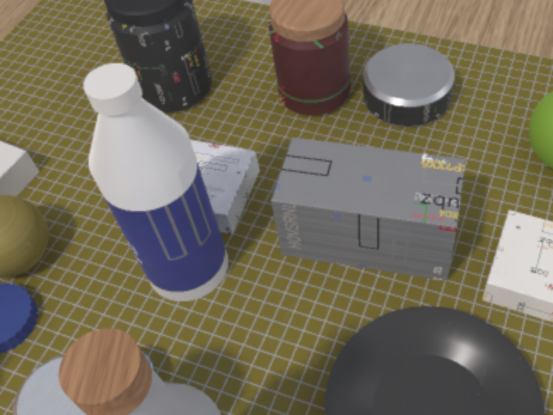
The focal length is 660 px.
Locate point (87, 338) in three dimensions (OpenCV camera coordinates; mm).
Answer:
(-71, 50, 255)

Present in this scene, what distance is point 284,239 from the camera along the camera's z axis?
0.52 metres

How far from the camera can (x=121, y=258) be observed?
1.837 feet

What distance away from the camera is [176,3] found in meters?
0.57

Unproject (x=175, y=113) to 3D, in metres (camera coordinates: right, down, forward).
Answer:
(-0.099, -0.093, 0.657)

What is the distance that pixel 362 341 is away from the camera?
470 mm

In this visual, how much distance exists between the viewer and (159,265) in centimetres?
48.5

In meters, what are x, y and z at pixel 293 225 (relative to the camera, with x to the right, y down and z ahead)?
(0.013, 0.014, 0.502)

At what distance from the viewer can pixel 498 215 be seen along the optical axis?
541mm

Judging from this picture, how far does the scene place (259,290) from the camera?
0.53 meters

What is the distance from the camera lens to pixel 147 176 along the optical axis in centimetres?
41.2

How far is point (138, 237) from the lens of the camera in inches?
18.07
